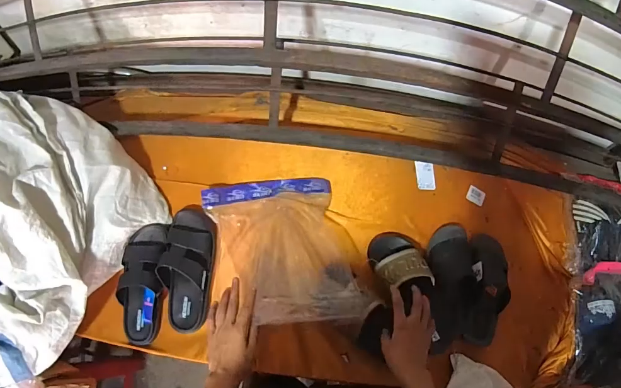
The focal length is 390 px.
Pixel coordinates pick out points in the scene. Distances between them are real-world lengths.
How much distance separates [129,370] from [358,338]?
1023 millimetres

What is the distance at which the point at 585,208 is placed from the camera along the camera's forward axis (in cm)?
82.3

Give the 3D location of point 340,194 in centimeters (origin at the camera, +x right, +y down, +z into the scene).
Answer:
(6.7, 0.0, 88.9)

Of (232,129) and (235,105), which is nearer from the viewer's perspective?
(232,129)

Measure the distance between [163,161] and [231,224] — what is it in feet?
0.88

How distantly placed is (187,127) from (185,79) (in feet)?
0.83

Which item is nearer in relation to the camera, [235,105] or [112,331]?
[112,331]

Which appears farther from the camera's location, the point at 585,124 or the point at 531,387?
the point at 531,387

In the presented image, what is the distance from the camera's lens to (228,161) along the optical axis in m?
0.92

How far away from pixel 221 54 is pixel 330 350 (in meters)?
0.59

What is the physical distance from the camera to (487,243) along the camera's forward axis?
82.7cm

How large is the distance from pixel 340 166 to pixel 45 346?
76.0cm

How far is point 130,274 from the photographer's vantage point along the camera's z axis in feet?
2.53

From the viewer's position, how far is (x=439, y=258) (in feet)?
2.66

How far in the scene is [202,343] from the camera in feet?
2.38

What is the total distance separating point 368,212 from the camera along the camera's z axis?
87.7cm

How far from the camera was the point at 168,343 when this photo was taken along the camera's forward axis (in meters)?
0.74

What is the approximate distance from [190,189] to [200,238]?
14.8cm

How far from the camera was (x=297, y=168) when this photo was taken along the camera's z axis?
0.90m

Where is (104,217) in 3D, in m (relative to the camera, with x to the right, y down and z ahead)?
(-0.440, 0.036, 0.745)

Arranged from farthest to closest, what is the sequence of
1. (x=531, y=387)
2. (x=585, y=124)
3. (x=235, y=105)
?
(x=235, y=105)
(x=531, y=387)
(x=585, y=124)

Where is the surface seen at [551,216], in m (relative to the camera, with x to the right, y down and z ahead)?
(0.635, 0.037, 0.883)

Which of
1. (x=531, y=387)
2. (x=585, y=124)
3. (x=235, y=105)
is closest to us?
(x=585, y=124)
